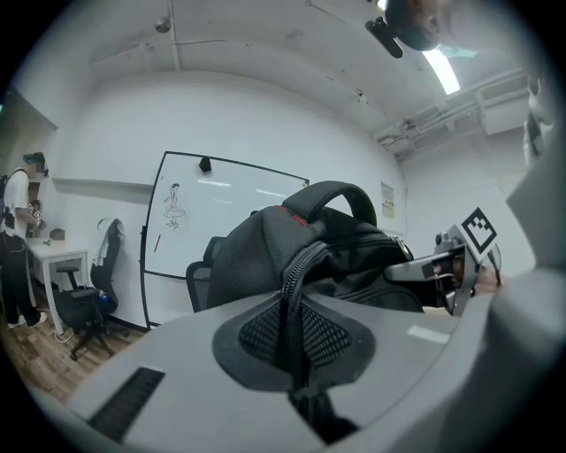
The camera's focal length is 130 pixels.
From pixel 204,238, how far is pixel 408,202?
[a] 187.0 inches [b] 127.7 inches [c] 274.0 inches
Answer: [b] 127.7 inches
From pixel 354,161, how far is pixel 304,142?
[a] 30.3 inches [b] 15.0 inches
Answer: [a] 30.3 inches
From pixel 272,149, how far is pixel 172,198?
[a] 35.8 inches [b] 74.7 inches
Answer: [a] 35.8 inches
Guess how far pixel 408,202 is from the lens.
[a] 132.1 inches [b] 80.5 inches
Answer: [b] 80.5 inches
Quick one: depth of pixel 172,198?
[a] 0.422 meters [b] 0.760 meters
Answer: [b] 0.760 meters
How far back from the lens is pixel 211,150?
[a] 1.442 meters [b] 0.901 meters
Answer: [b] 0.901 meters
